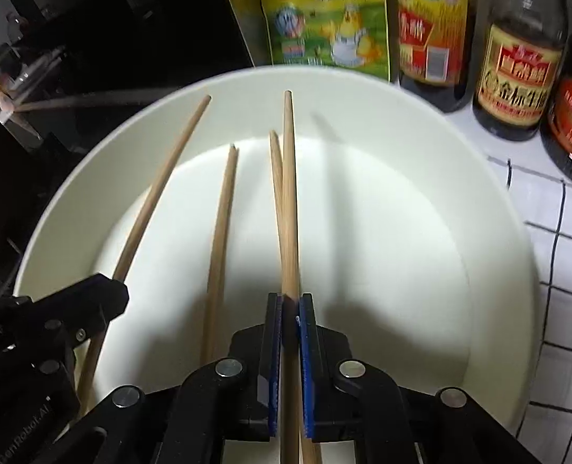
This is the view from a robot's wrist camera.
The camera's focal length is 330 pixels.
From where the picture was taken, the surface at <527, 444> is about 11.9 cm away.
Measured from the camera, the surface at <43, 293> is 17.9 cm away.
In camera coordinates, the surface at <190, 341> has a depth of 17.8 cm.
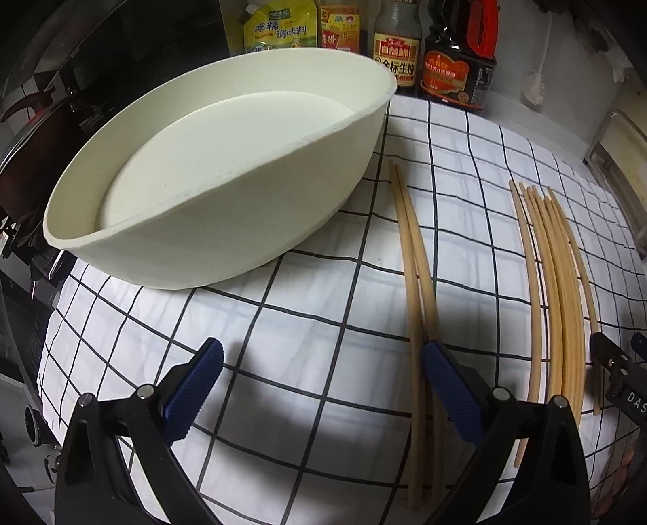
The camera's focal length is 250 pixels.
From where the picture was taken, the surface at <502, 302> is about 12.7 cm away.
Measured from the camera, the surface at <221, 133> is 19.2 cm away.
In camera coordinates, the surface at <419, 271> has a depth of 13.9 cm.
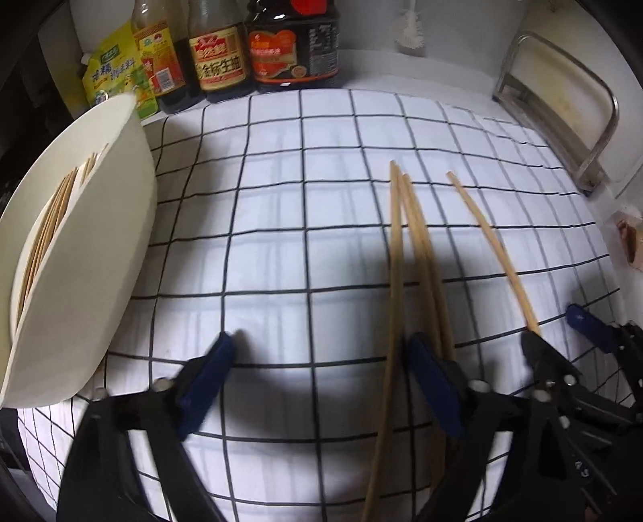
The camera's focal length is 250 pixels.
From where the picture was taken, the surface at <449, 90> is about 25.7 cm away.
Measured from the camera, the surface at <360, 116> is 18.5 cm away.
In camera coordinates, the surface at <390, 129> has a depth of 18.2 cm.
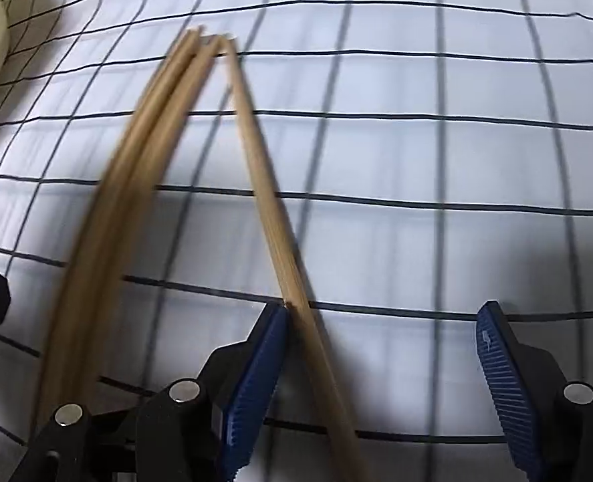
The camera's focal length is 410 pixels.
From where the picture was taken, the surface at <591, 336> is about 10.2 cm away.
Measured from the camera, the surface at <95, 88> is 20.0 cm away.
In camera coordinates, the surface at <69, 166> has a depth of 17.8 cm.
